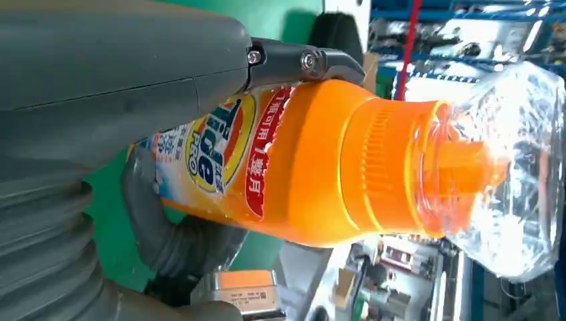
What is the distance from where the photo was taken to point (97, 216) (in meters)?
0.319
